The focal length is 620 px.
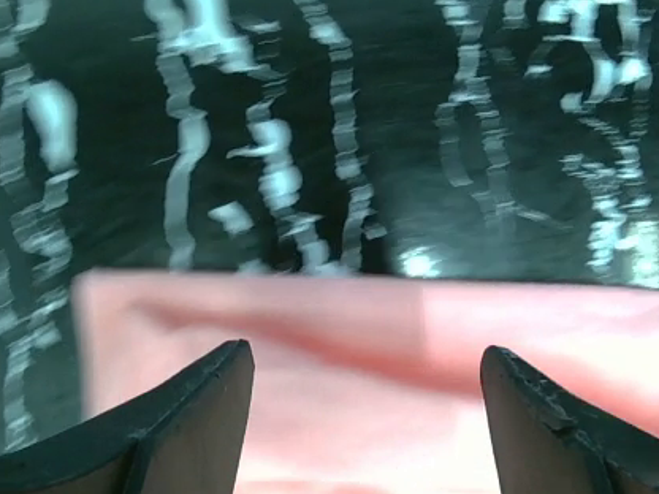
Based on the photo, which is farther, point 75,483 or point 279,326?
point 279,326

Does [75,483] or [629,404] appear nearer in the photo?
[75,483]

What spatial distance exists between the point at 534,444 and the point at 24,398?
17.5 centimetres

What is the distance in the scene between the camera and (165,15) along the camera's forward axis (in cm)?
20.4

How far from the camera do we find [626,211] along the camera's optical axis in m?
0.211

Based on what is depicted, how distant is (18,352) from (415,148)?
0.486ft

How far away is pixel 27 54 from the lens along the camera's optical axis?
204 millimetres

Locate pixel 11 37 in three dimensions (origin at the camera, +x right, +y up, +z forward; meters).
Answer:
(-0.099, 0.065, 0.203)

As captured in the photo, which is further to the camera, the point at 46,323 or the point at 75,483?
the point at 46,323

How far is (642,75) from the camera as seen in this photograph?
8.20 inches

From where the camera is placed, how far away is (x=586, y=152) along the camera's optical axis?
20.9 cm

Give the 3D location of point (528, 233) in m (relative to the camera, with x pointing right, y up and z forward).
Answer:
(0.069, 0.005, 0.210)

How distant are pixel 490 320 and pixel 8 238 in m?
0.162

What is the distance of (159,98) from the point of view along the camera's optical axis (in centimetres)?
20.5

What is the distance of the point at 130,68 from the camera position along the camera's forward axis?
205mm

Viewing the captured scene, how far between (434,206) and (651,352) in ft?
0.311

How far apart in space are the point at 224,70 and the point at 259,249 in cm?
5.9

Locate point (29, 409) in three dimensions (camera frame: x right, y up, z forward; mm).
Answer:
(-100, -54, 210)

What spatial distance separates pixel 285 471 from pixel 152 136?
0.121 m

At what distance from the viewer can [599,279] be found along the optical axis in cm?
21.2

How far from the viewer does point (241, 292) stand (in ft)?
0.684
